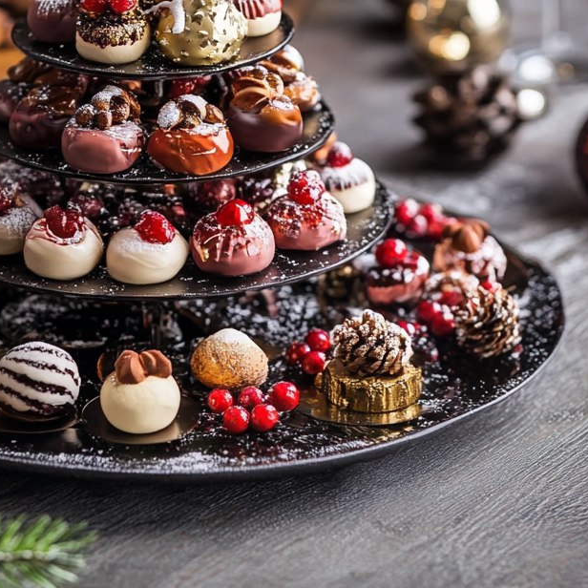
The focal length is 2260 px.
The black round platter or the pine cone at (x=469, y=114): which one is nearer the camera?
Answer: The black round platter is nearer.
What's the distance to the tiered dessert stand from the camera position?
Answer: The depth is 89.3 cm.
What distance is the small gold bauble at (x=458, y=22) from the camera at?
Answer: Depth: 124.8 cm.
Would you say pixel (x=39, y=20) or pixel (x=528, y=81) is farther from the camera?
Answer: Pixel (x=528, y=81) is more distant.
